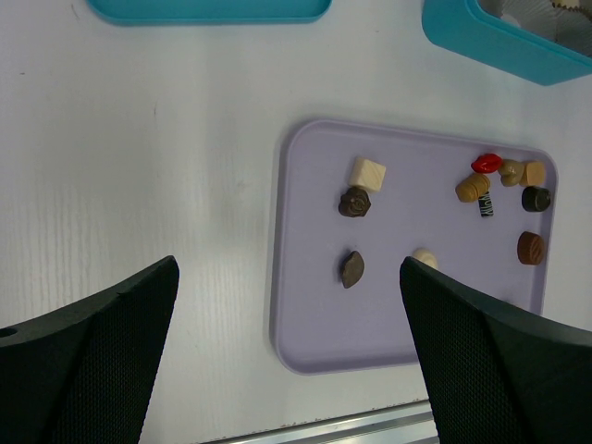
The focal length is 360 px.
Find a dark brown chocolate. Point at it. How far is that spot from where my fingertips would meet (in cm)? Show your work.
Where the fingertips would meet: at (288, 268), depth ≈ 14.9 cm
Dark brown chocolate: at (354, 205), depth ≈ 30.6 cm
Ahead = object depth - fingertip depth = 30.6 - 14.9 = 15.7 cm
Right of the fingertips ≈ 5.2 cm
Down from the fingertips ≈ -3.4 cm
Distance = √(ahead² + right² + down²) = √(15.7² + 5.2² + (-3.4)²) = 16.9 cm
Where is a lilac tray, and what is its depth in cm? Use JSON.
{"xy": [329, 327], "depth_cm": 32.9}
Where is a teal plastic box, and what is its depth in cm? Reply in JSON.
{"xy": [457, 25], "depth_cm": 30.5}
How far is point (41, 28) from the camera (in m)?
0.24
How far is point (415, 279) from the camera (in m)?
0.13
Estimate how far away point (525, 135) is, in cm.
38.4
